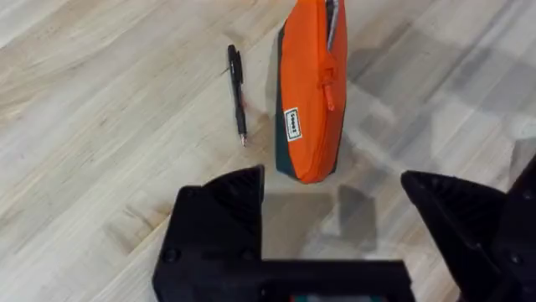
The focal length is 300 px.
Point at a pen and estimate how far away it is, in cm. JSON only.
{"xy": [237, 91], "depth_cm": 40.2}
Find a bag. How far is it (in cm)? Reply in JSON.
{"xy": [309, 92], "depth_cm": 32.7}
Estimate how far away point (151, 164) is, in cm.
38.0
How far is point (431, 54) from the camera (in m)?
0.441
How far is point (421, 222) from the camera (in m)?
0.381
